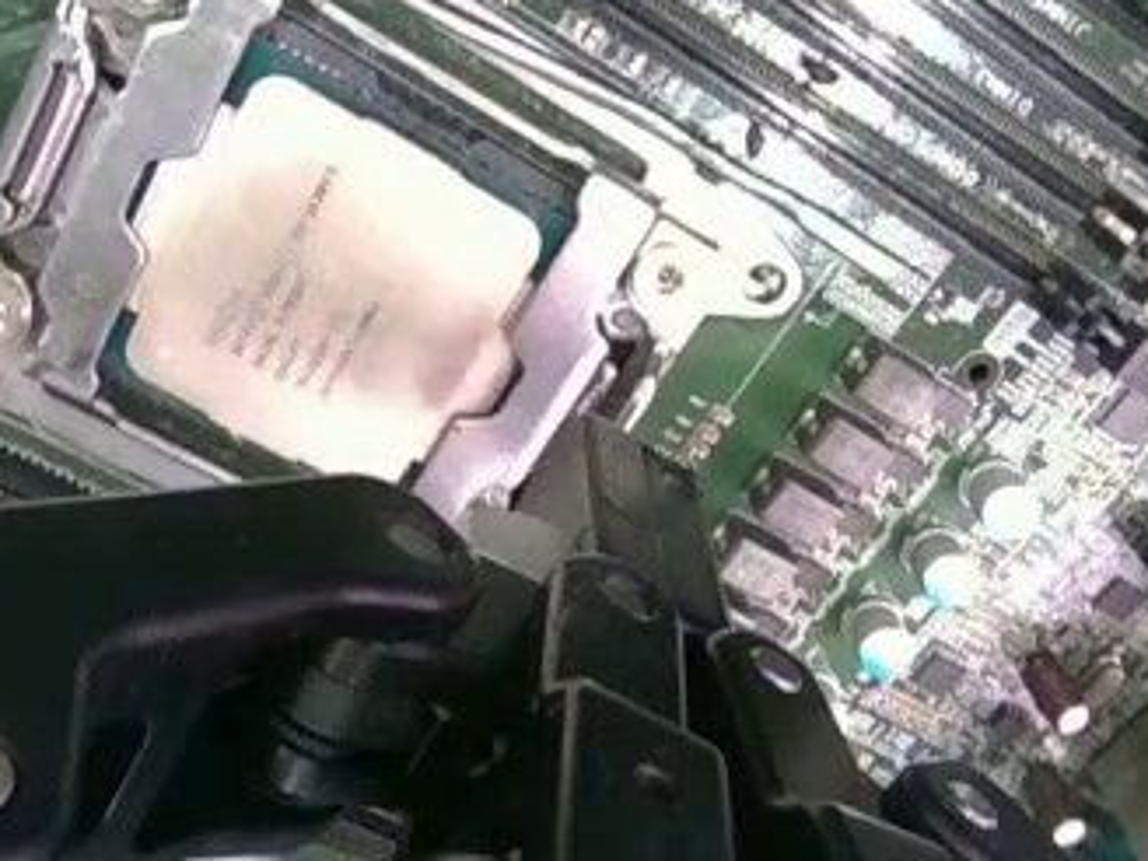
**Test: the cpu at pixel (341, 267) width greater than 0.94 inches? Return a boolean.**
True

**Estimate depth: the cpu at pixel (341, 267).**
169 millimetres.

